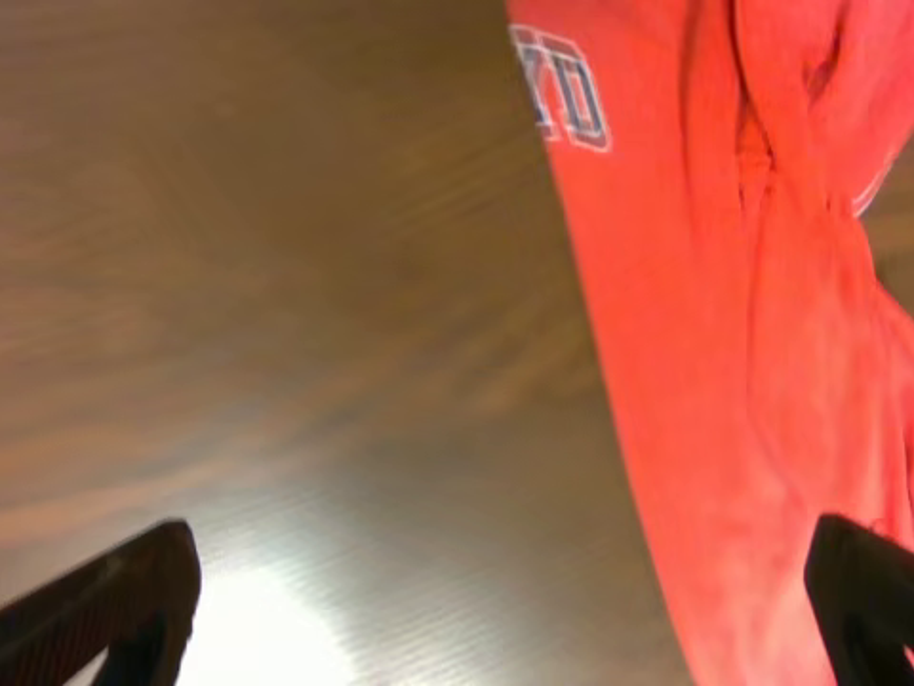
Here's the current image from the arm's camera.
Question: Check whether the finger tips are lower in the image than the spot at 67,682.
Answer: No

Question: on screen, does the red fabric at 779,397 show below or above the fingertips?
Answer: Above

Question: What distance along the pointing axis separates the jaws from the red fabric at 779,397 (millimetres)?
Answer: Approximately 202 millimetres

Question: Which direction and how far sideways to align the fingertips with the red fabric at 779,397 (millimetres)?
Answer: 142 millimetres right

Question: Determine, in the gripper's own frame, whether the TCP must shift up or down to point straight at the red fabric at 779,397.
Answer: Down

